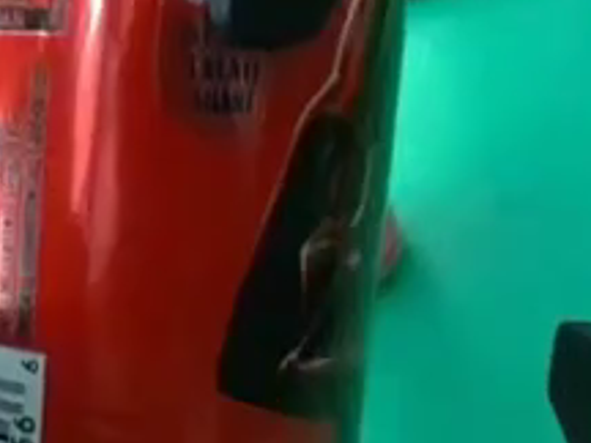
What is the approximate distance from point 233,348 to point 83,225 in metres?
0.022

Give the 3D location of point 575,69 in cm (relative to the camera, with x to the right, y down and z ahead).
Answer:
(13.8, -7.7, 47.1)

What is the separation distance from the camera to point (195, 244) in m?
0.096

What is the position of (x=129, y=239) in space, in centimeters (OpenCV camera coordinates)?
(-1.8, 0.2, 9.4)

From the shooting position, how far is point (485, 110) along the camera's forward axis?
0.481 meters

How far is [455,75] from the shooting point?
516 millimetres

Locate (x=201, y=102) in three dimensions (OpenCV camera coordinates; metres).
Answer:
(-0.010, -0.013, 0.094)

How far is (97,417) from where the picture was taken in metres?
0.096

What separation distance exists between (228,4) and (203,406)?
44mm

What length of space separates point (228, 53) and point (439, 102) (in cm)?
42.1

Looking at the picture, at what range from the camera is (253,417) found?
0.335 ft

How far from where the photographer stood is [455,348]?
38.1 centimetres

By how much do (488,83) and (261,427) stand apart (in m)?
0.419

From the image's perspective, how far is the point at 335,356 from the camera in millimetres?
109

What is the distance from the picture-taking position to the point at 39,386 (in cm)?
9.5

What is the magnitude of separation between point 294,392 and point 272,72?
3.7cm

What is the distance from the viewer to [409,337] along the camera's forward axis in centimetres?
39.7
